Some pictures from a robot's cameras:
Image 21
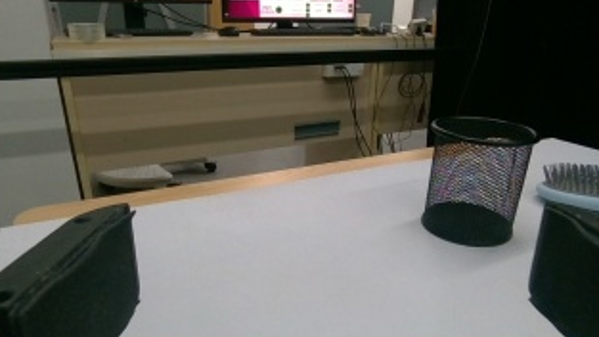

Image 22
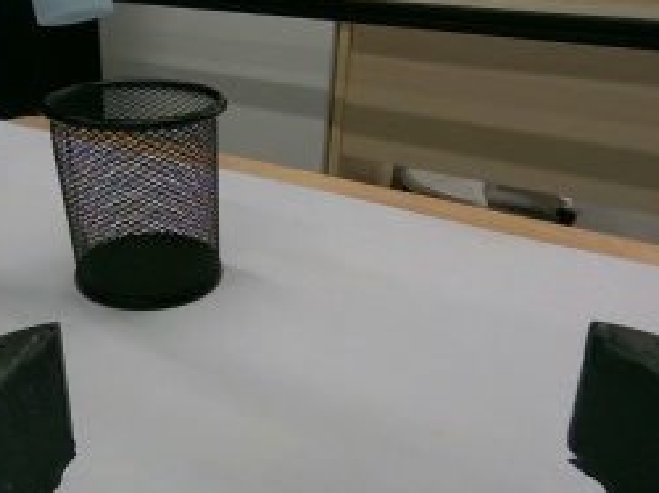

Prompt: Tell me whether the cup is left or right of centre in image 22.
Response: Left

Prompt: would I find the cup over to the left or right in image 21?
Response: Right

